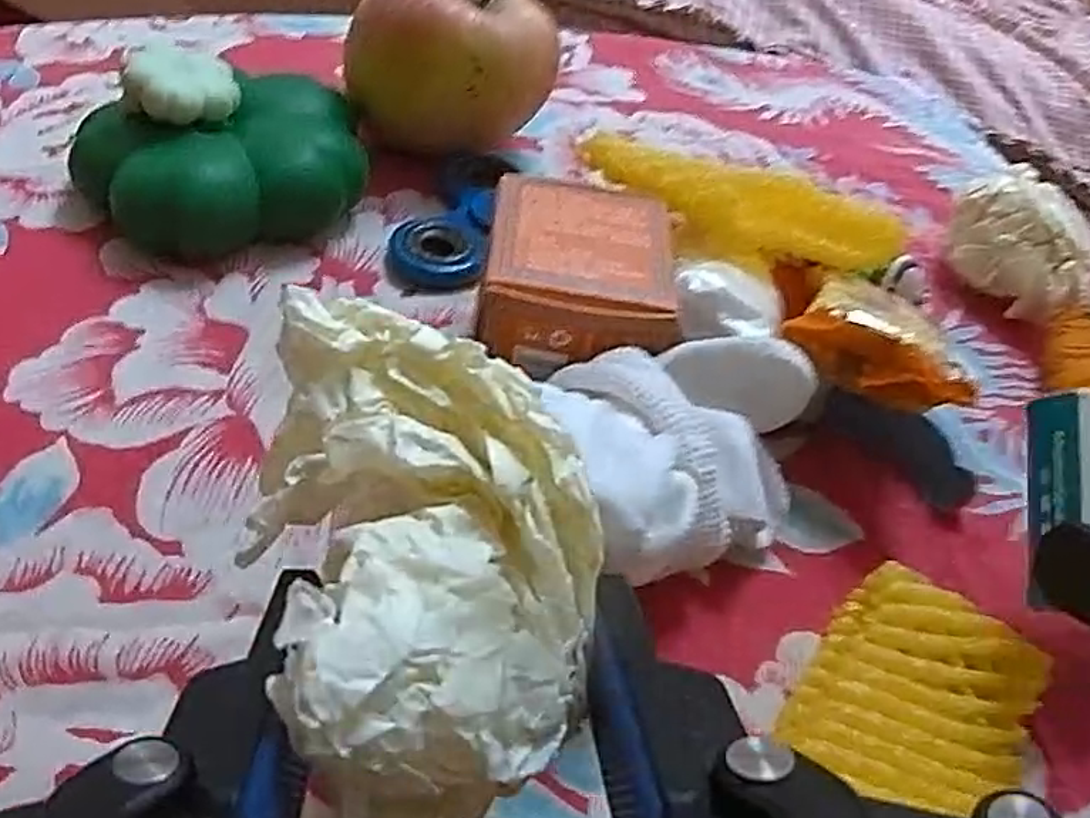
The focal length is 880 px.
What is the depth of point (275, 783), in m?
0.081
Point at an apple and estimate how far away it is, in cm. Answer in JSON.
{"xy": [456, 57], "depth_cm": 26.6}
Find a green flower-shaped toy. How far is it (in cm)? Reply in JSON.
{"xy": [209, 160], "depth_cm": 24.0}
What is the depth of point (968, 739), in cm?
15.3
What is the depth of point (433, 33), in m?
0.264
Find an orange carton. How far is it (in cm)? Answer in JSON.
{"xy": [582, 262], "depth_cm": 19.8}
